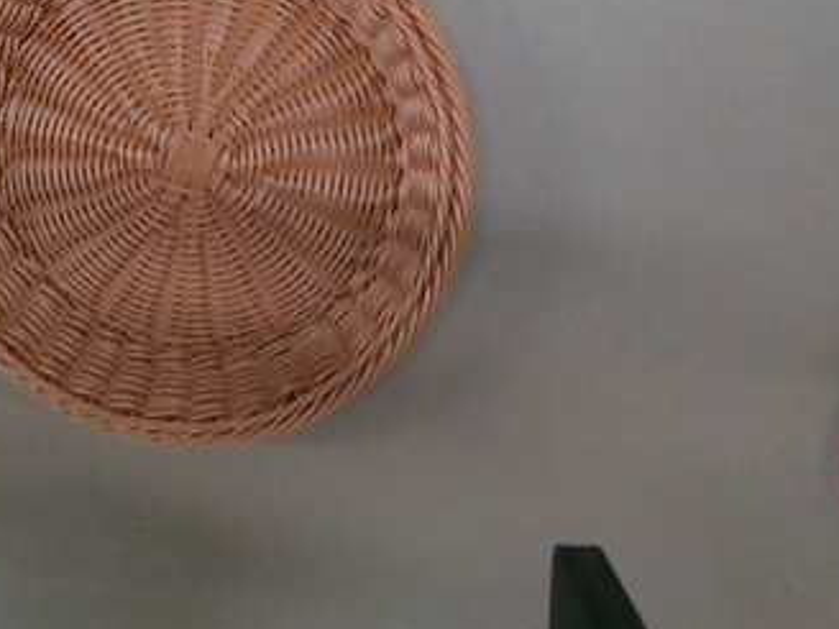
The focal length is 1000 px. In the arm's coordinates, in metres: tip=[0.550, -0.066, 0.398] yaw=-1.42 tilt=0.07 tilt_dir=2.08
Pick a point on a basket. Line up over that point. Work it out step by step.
Basket: at (188, 154)
Where the gripper would land: (360, 206)
Offset right in the image ~ -0.093 m
Offset up in the image ~ 0.028 m
Image right, in the arm's axes = (cos(yaw), sin(yaw)) = (cos(-1.42), sin(-1.42)) = (0.150, -0.989)
Image up, in the arm's axes = (-sin(yaw), cos(yaw)) = (0.989, 0.150)
Move = offset right * image right + offset up * image up = -0.093 * (0.150, -0.989) + 0.028 * (0.989, 0.150) = (0.014, 0.096) m
Goal = tip + move = (0.550, -0.066) + (0.014, 0.096) = (0.564, 0.030) m
Distance to move = sqrt(0.014**2 + 0.096**2) = 0.097 m
Already lined up (within 0.02 m)? 0.097 >= 0.02, so no
